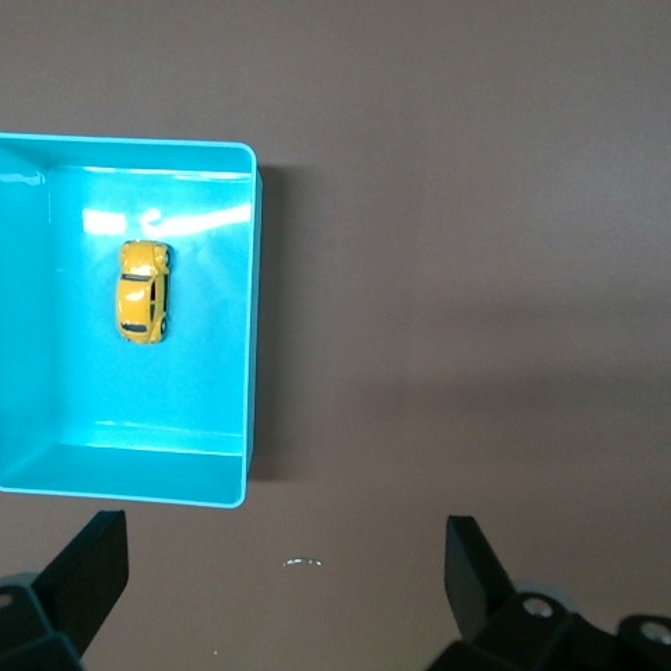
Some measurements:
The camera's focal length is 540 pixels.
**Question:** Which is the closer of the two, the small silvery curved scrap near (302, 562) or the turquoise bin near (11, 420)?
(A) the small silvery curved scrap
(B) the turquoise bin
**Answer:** B

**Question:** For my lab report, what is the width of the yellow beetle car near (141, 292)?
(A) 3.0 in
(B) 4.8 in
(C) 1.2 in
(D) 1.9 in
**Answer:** D

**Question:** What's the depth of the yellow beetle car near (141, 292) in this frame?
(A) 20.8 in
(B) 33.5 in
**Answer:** A

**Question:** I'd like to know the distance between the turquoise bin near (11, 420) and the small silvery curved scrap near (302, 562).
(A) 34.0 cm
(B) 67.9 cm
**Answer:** A

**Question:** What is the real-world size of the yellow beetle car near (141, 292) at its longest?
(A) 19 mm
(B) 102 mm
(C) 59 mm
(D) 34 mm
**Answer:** B

